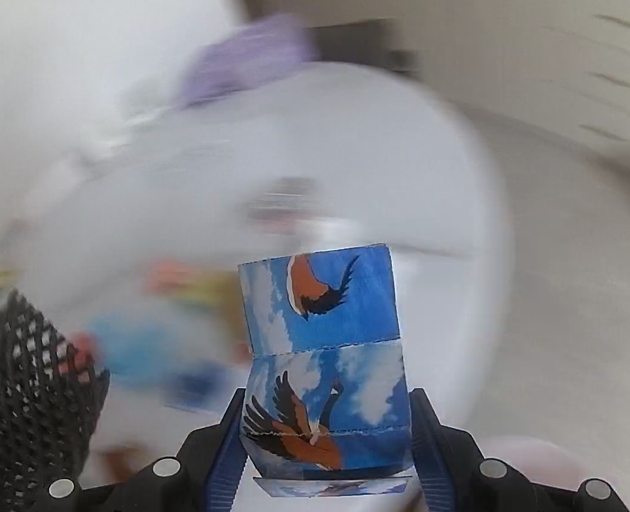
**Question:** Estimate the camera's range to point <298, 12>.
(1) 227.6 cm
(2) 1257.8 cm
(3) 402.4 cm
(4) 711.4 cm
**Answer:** 1

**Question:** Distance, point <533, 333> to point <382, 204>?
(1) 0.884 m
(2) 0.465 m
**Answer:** 1

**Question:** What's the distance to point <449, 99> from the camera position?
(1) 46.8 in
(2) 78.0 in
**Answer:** 2

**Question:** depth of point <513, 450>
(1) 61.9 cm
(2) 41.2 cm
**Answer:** 2

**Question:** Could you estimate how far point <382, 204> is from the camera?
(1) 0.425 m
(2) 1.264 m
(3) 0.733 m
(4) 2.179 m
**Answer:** 1

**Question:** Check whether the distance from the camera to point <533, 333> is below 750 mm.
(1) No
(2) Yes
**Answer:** 1

